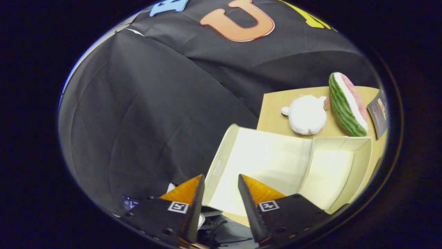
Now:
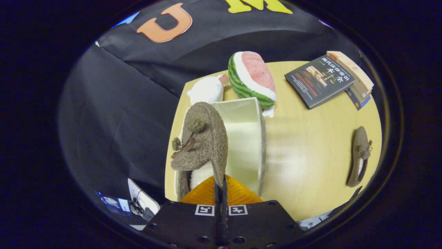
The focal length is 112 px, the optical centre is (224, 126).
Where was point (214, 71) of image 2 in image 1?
[296, 86]
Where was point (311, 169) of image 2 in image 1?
out of view
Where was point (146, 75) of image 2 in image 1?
[214, 78]
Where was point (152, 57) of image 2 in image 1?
[226, 58]
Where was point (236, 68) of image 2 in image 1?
[345, 96]
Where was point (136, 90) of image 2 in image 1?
[203, 93]
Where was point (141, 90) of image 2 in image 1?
[208, 94]
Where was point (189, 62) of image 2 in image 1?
[272, 71]
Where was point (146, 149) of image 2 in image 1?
[204, 159]
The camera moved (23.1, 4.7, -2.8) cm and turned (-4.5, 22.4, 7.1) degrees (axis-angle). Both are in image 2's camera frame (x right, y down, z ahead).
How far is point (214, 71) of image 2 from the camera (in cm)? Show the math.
Same point in image 1: (296, 86)
Lens distortion: too large to triangulate
Estimated depth ≈ 62.7 cm
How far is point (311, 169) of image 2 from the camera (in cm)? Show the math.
Same point in image 1: out of view, so can't triangulate
Estimated depth ≈ 23.5 cm
